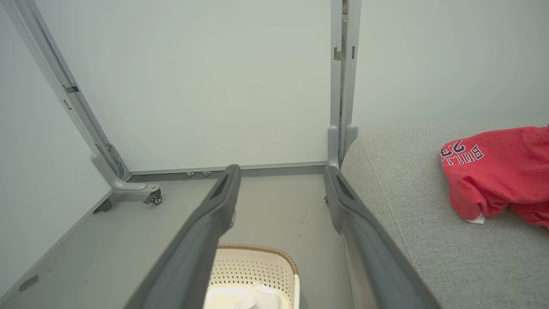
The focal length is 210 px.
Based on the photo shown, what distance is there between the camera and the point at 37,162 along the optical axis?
630 mm

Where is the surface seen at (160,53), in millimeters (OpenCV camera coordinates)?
(-386, -343, 706)

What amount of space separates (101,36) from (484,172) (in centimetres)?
104.3

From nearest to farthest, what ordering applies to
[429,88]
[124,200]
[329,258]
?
[329,258] < [429,88] < [124,200]

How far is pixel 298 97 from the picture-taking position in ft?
2.453

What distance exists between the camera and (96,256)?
716 millimetres

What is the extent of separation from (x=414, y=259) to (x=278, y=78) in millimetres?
627

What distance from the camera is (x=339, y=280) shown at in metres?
0.547

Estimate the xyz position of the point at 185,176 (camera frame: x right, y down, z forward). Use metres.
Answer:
(-0.444, 0.113, 1.053)

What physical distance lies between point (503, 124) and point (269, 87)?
0.613 meters

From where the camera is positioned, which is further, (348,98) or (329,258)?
(348,98)

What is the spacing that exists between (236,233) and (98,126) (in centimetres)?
75.3

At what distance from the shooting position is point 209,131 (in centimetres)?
85.1

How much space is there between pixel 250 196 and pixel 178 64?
556 mm

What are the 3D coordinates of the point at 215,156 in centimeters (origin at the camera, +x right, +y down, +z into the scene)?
(-25.2, 1.2, 91.4)

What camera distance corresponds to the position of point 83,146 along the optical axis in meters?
0.776

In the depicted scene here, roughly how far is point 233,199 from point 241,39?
27.32 inches

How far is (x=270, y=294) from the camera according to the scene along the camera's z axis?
52.4 cm

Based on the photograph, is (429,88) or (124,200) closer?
(429,88)

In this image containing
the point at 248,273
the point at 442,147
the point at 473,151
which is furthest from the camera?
the point at 248,273

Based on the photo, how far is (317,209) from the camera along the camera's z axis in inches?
29.77

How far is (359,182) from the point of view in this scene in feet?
1.378

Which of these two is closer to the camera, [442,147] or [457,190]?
[457,190]
